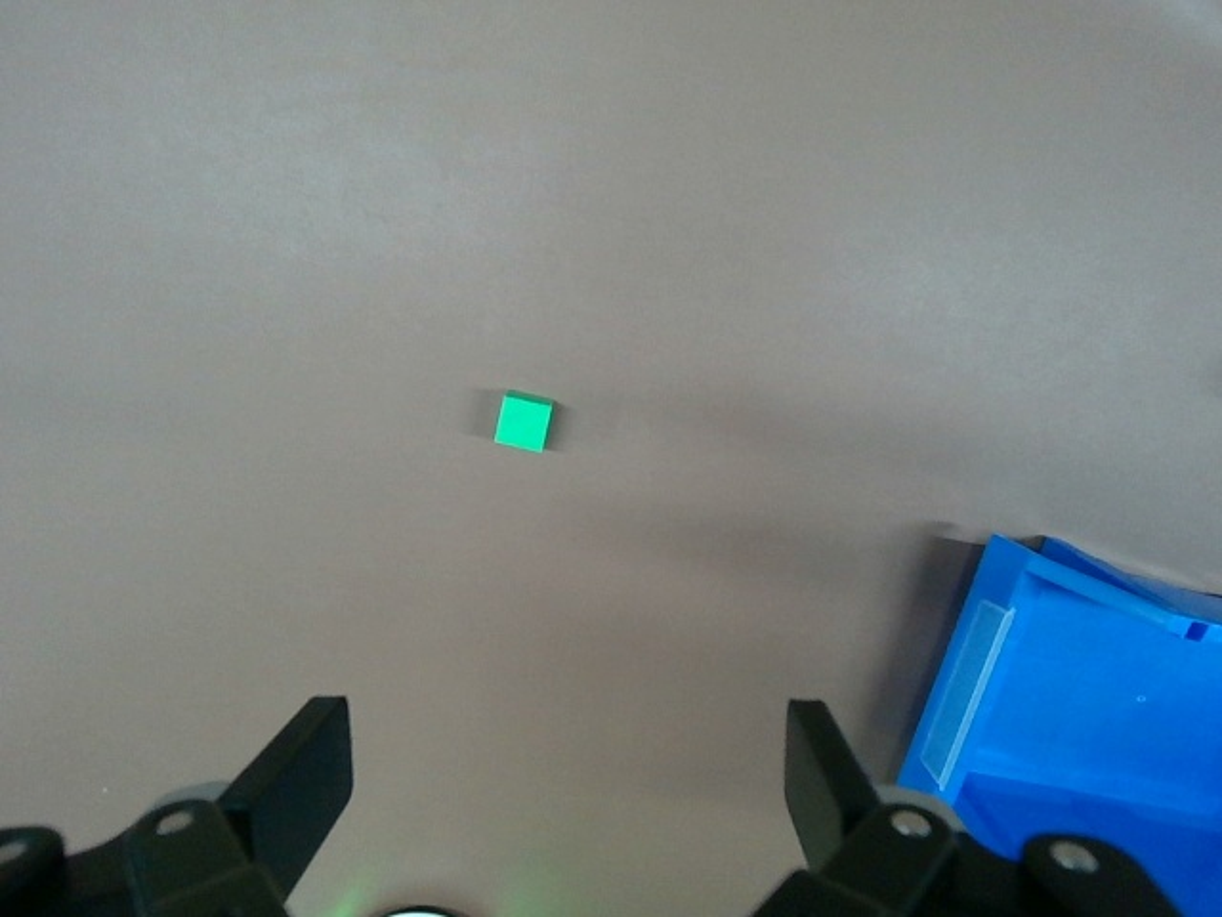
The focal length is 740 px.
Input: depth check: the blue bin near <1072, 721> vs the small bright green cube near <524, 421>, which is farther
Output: The blue bin
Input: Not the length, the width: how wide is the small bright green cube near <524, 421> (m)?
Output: ~0.035 metres
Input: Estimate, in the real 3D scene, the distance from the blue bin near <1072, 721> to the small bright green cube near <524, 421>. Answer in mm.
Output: ~536 millimetres
